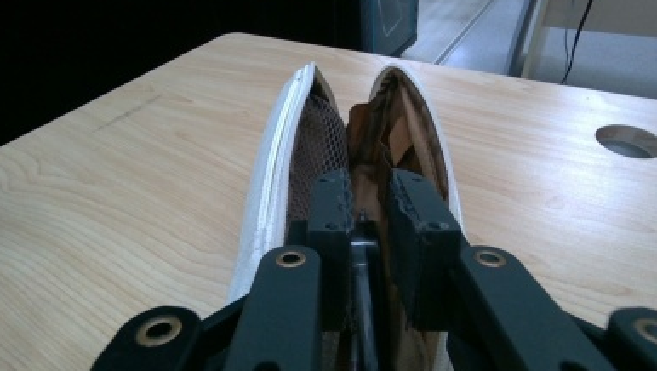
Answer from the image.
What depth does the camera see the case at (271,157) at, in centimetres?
About 15.1 centimetres from the camera.
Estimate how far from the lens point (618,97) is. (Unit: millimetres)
Estimated at 355 millimetres.
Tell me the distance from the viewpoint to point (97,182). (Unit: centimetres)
33.6 centimetres from the camera.
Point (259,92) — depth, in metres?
Looks like 0.436 metres.
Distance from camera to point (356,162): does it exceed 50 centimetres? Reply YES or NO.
NO
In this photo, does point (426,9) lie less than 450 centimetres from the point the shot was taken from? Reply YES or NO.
YES
